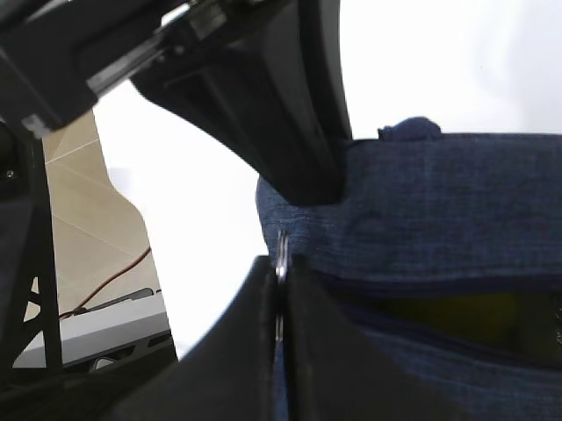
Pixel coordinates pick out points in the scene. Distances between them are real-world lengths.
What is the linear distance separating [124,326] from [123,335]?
0.017 m

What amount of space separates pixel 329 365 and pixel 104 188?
1.525 m

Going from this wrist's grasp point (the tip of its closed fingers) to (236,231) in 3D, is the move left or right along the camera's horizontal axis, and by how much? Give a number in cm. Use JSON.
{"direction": "left", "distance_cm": 4.1}

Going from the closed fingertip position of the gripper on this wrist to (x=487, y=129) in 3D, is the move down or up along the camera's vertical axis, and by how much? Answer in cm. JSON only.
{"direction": "up", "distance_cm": 8.0}

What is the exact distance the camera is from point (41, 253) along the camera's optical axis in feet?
1.473

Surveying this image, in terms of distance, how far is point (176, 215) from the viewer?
0.412m

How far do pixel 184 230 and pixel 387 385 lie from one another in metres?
0.358

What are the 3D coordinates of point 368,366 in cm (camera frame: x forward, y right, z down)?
(6.9, 1.4, 2.7)

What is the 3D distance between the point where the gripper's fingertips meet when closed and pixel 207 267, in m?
0.278

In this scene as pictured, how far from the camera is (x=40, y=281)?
46.6 cm

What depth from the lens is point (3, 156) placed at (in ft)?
1.395

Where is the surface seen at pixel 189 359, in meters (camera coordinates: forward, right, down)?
(0.072, -0.015, 0.027)

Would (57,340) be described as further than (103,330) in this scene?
No

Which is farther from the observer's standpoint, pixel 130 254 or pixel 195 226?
pixel 130 254

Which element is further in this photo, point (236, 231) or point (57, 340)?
point (57, 340)

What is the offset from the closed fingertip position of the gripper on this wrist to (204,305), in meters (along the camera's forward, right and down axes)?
(0.258, -0.068, 0.072)

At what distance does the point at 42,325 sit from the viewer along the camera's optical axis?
501 mm

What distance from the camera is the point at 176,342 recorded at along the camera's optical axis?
37.8 cm

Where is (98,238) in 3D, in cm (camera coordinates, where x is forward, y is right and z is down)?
(142.3, -60.5, 14.3)

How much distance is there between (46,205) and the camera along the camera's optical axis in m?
0.437

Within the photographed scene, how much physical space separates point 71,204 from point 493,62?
142.6 cm

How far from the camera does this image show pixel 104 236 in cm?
142.1

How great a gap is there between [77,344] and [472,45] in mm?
743

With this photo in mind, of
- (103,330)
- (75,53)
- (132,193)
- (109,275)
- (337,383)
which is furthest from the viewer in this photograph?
(109,275)

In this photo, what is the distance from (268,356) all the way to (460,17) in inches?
16.14

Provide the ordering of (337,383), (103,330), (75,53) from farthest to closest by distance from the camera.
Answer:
(103,330), (75,53), (337,383)

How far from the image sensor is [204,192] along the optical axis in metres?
0.411
